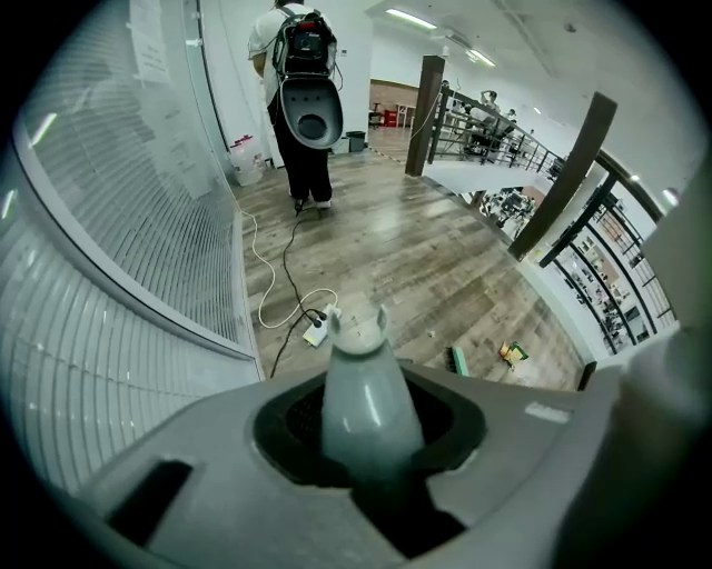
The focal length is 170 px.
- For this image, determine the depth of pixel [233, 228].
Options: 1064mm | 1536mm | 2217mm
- 1064mm
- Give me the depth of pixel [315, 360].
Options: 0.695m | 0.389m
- 0.695m
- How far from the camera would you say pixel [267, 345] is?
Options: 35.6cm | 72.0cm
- 72.0cm
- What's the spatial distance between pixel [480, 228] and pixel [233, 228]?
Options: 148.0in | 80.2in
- 80.2in
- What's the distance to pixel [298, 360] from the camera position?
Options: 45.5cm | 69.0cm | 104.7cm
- 69.0cm
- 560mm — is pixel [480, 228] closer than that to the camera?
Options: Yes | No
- No
